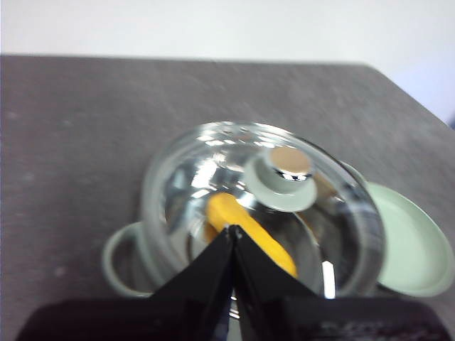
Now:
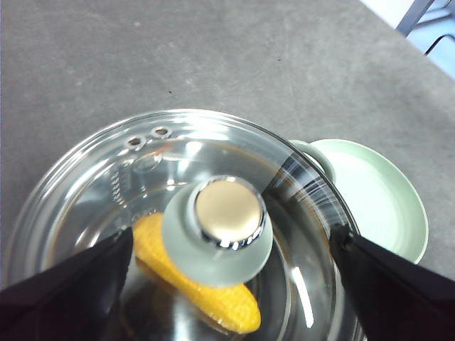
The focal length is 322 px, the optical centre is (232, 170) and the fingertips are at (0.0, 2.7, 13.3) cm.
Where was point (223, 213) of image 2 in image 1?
[286, 163]
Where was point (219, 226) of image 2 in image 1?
[283, 168]
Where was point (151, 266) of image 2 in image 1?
[216, 227]
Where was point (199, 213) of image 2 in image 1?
[272, 161]
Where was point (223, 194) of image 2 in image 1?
[286, 154]
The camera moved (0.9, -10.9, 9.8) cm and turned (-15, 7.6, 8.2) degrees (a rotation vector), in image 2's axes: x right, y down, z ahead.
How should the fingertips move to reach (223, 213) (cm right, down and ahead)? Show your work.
In image 1: (286, 163)
Lens distortion: small
With the camera's turn undone = (286, 163) rotated by (15, -7.6, -8.2) degrees = (236, 72)
Parallax in y = 72 - 213 = -141 px
Pixels from centre = 72 - 170 = -98 px
Depth = (focal length * move down - pixels from centre * move ahead) / parallax = (322 * (-10.9) - (-98) * 9.8) / (-141) = (-3509.8 - (-960.4)) / (-141) = -2549.4 / (-141) = 18.1 cm
Right of the camera = (x - centre x) * depth / focal length = (223 - 232) * 18.1 / 322 = -0.5 cm
Down from the camera = (y - centre y) * depth / focal length = (213 - 170) * 18.1 / 322 = 2.4 cm
From the fingertips = (right, down, depth) - fingertips = (-0.5, 2.4, 18.1) - (0.0, 2.7, 13.3) = (-0.5, -0.3, 4.8) cm
Would closing now pinch that exact spot? no
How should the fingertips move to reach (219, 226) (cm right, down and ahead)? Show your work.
In image 1: (283, 168)
Lens distortion: small
With the camera's turn undone = (283, 168) rotated by (15, -7.6, -8.2) degrees = (234, 78)
Parallax in y = 78 - 226 = -148 px
Pixels from centre = 78 - 170 = -92 px
Depth = (focal length * move down - pixels from centre * move ahead) / parallax = (322 * (-10.9) - (-92) * 9.8) / (-148) = (-3509.8 - (-901.6)) / (-148) = -2608.2 / (-148) = 17.6 cm
Right of the camera = (x - centre x) * depth / focal length = (219 - 232) * 17.6 / 322 = -0.7 cm
Down from the camera = (y - centre y) * depth / focal length = (226 - 170) * 17.6 / 322 = 3.1 cm
From the fingertips = (right, down, depth) - fingertips = (-0.7, 3.1, 17.6) - (0.0, 2.7, 13.3) = (-0.7, 0.4, 4.3) cm
Would closing now pinch that exact spot? no
